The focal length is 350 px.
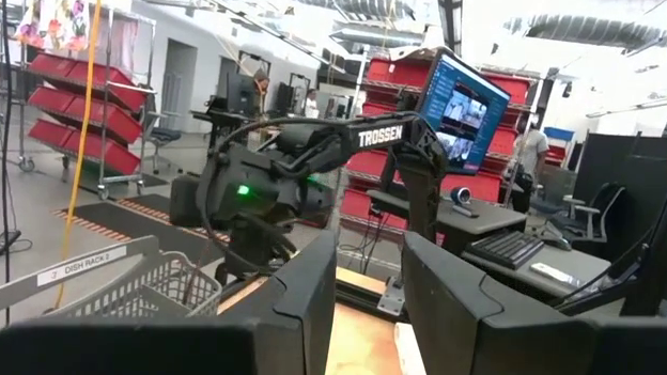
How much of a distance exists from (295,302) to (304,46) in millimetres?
5736

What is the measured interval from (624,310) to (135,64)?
4.055m

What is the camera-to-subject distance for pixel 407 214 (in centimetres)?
127.5

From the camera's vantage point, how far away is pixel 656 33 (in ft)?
11.393

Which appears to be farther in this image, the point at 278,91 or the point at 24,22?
the point at 278,91

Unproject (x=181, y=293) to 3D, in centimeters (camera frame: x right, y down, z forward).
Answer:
(-22.3, 15.5, 50.6)

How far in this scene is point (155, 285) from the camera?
48.1 cm

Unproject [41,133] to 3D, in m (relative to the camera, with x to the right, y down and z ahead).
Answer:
(-2.990, -0.558, 3.554)

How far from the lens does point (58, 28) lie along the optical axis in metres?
3.264

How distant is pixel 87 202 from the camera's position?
10.588 ft

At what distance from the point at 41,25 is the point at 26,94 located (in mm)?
735

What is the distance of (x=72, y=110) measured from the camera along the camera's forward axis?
3377mm

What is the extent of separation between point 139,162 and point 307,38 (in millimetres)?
3077

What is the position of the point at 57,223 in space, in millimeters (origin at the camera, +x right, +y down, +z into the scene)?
(-2148, 282, 2694)

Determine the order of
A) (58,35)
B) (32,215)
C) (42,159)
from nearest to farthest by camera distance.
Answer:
(32,215)
(58,35)
(42,159)

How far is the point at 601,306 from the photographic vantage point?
2.064 feet

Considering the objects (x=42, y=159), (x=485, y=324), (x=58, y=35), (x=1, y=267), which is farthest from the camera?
(x=42, y=159)

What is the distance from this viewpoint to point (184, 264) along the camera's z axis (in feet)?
1.694

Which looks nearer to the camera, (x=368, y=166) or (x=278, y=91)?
(x=368, y=166)

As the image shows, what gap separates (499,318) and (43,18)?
4.569 metres

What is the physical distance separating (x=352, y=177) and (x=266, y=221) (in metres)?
2.548

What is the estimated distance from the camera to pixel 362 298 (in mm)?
801

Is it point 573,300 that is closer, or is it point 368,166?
point 573,300
